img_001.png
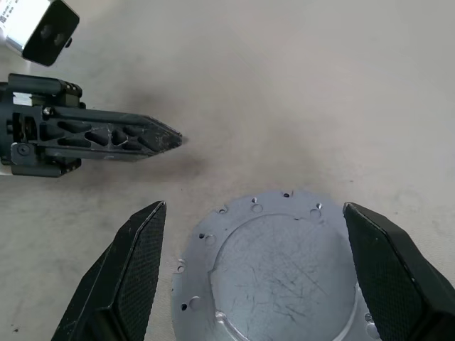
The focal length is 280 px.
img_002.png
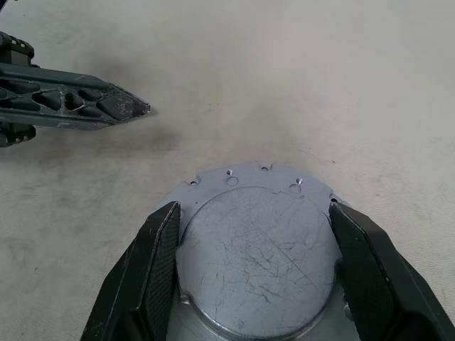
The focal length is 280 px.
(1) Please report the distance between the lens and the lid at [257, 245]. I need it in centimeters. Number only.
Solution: 9.6
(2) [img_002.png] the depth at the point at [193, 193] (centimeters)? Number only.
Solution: 11.5
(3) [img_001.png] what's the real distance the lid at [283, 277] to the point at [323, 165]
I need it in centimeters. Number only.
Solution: 9.7
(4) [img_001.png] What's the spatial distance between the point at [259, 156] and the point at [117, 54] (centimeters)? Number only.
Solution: 22.8
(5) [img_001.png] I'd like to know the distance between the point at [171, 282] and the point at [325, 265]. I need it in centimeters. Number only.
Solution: 7.3
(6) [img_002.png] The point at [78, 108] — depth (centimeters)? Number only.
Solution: 14.8
